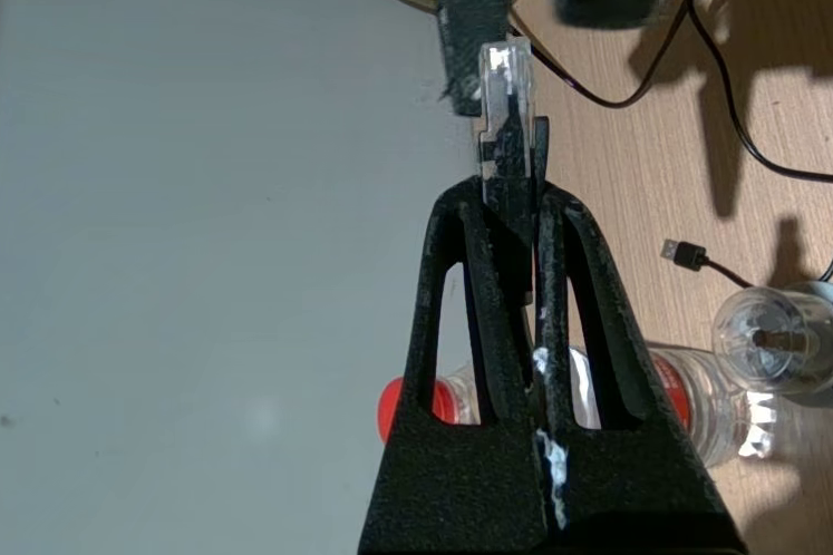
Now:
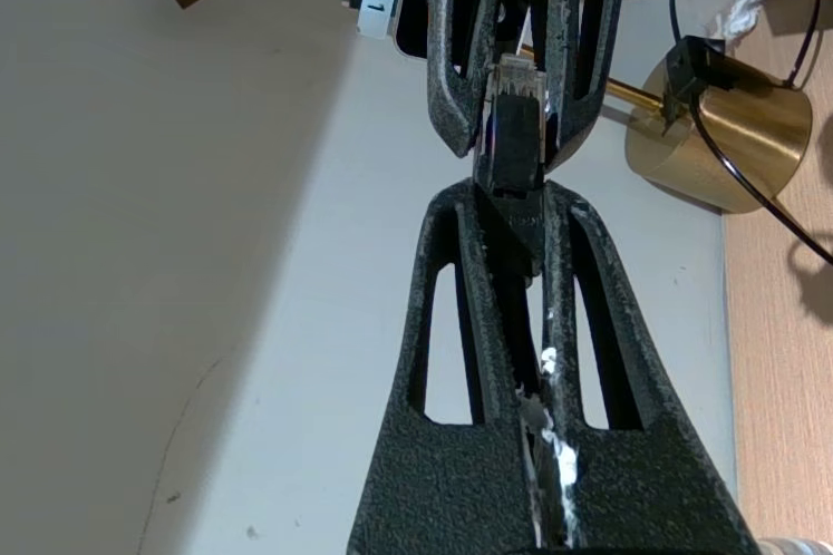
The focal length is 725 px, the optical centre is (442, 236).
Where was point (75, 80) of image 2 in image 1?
out of view
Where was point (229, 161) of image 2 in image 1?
out of view
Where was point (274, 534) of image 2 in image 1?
[33, 417]
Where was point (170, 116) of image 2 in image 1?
out of view
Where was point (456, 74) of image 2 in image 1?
moved
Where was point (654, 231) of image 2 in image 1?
[398, 48]
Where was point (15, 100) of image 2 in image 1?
out of view
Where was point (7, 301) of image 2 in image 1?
out of view
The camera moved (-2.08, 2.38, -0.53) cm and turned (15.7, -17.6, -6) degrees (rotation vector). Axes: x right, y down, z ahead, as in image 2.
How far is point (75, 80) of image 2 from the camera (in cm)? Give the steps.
Same point in image 1: out of view, so can't triangulate
Depth by eye ≈ 53.0 cm
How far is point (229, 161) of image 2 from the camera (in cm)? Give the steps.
Same point in image 1: out of view, so can't triangulate
Depth by eye ≈ 55.3 cm
